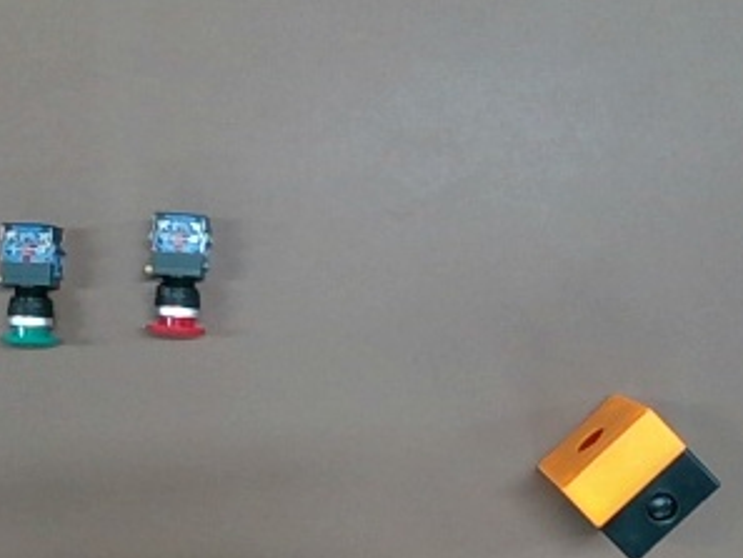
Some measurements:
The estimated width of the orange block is 3 inches.
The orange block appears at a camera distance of 23 inches.
